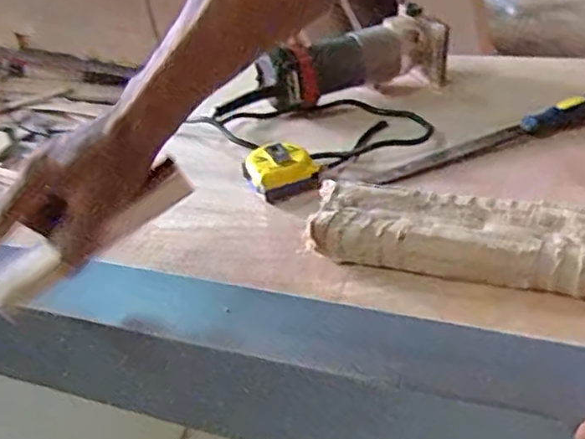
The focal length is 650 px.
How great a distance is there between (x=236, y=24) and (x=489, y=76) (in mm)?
491

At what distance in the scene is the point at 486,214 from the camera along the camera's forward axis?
1.752ft

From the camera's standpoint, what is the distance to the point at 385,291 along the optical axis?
515 millimetres

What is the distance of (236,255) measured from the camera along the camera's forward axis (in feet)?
1.886

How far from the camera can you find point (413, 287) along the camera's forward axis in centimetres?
51.6

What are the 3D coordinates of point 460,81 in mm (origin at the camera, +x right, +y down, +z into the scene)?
(214, -176, 839)

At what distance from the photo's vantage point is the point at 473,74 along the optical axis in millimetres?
842

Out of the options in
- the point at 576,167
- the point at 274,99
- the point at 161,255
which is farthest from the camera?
the point at 274,99

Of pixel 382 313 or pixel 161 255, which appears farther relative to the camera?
pixel 161 255

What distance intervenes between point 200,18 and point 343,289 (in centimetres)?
23.5

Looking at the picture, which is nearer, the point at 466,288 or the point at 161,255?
the point at 466,288

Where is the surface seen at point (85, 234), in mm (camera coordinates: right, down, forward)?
(-142, 10, 440)

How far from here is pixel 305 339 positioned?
49.4cm

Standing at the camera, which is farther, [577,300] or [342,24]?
[342,24]

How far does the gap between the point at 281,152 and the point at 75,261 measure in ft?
0.904

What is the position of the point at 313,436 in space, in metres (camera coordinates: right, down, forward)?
(0.015, 0.161, 0.491)

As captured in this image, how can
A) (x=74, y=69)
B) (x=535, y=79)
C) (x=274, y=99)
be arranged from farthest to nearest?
(x=74, y=69) → (x=535, y=79) → (x=274, y=99)

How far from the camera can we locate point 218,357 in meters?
0.486

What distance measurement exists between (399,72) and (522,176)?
0.744 feet

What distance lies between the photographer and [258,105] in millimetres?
767

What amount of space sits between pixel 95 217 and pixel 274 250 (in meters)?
0.181

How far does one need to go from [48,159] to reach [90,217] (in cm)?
5.0

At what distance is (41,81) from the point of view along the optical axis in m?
2.591
